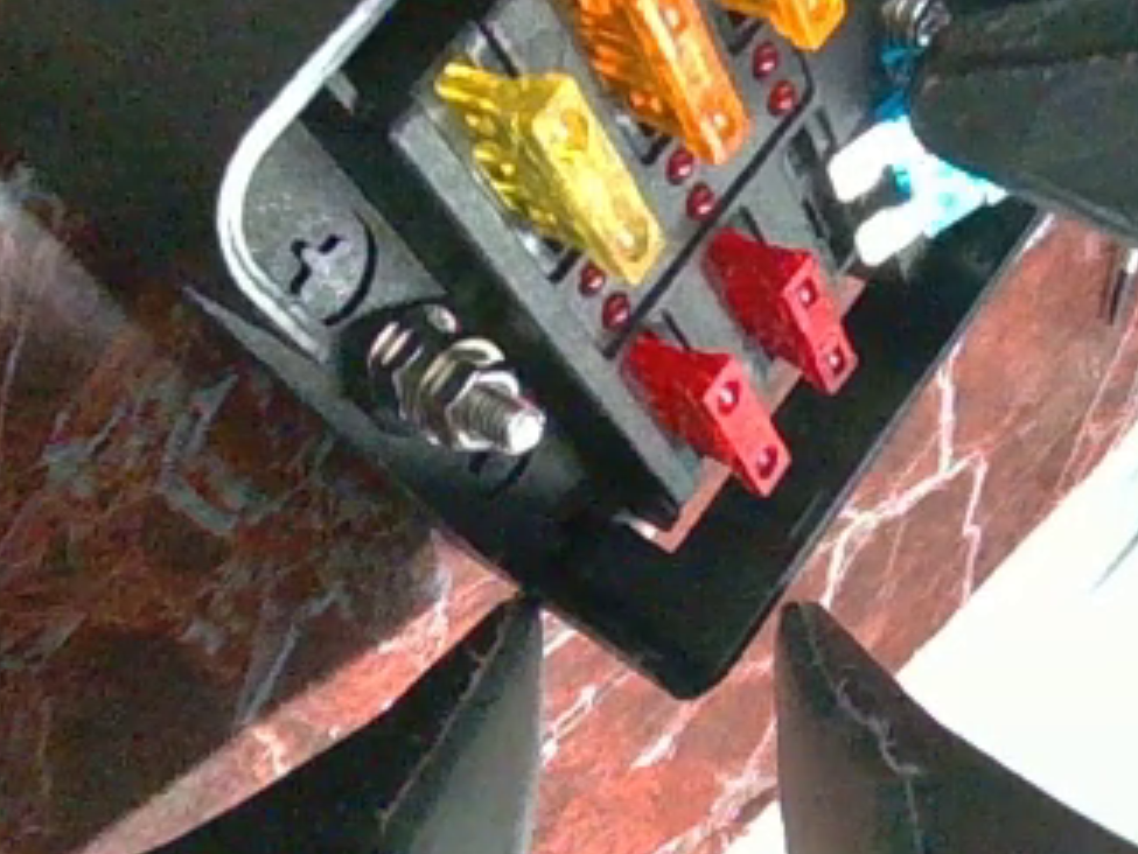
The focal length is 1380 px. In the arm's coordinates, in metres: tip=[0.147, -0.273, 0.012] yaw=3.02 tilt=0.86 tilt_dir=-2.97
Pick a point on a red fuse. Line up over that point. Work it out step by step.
Red fuse: at (772, 285)
Spot straight below the gripper: (605, 613)
Offset right in the picture ≈ 0.009 m
Offset up in the picture ≈ 0.042 m
Picture right, in the arm's axes = (cos(yaw), sin(yaw)) = (cos(3.02), sin(3.02)) = (-0.993, 0.121)
Picture up, in the arm's axes = (-sin(yaw), cos(yaw)) = (-0.121, -0.993)
Move = offset right × picture right + offset up × picture up = 0.009 × (-0.993, 0.121) + 0.042 × (-0.121, -0.993) = (-0.014, -0.041) m
New position = tip + move = (0.147, -0.273) + (-0.014, -0.041) = (0.133, -0.314) m
Distance to move = √((-0.014)² + (-0.041)²) = 0.043 m
Lined up to begin with (within 0.02 m)? 0.043 ≥ 0.02, so no
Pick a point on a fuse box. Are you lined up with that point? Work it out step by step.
Fuse box: at (474, 43)
Spot straight below the gripper: (605, 613)
Offset right in the picture ≈ -0.017 m
Offset up in the picture ≈ 0.070 m
Picture right, in the arm's axes = (cos(yaw), sin(yaw)) = (cos(3.02), sin(3.02)) = (-0.993, 0.121)
Picture up, in the arm's axes = (-sin(yaw), cos(yaw)) = (-0.121, -0.993)
Move = offset right × picture right + offset up × picture up = -0.017 × (-0.993, 0.121) + 0.070 × (-0.121, -0.993) = (0.008, -0.072) m
New position = tip + move = (0.147, -0.273) + (0.008, -0.072) = (0.155, -0.345) m
Distance to move = √(0.008² + (-0.072)²) = 0.072 m
Lined up (within 0.02 m)? 0.072 ≥ 0.02, so no
